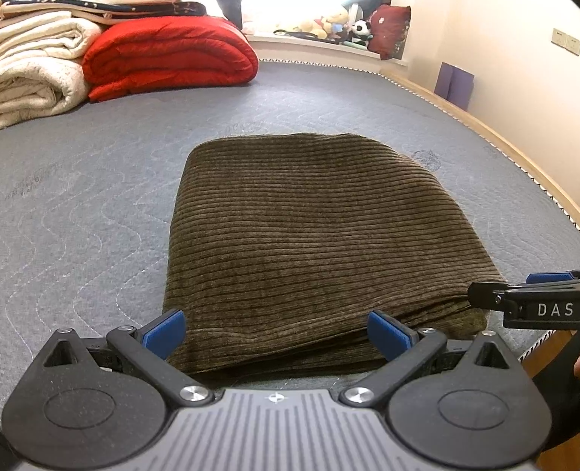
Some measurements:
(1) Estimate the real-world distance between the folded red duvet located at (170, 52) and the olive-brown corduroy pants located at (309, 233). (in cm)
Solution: 77.6 cm
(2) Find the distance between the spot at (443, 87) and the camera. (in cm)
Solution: 119.8 cm
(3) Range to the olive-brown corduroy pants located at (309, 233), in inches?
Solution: 9.4 in
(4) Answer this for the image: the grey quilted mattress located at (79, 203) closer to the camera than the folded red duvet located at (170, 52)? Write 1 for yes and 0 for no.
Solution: 1
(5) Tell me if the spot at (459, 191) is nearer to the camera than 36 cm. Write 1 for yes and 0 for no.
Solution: 0
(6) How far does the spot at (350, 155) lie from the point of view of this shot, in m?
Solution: 0.293 m
